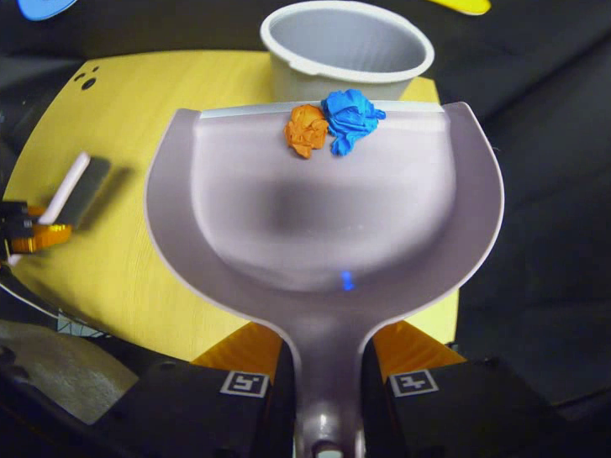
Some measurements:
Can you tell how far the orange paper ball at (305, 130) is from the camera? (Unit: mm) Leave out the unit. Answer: 176
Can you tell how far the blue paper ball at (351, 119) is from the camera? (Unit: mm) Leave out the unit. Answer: 173
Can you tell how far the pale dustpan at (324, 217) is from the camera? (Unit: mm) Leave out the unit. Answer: 175
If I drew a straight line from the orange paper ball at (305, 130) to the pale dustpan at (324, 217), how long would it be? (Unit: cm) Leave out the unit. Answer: 6.7
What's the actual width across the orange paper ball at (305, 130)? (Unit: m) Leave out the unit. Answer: 0.030
